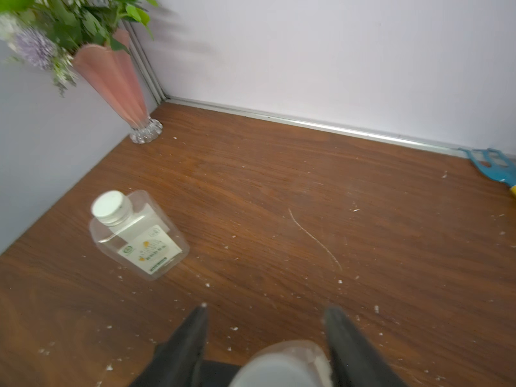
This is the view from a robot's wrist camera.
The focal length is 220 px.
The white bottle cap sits 0.25 metres from the gripper's fingertips.
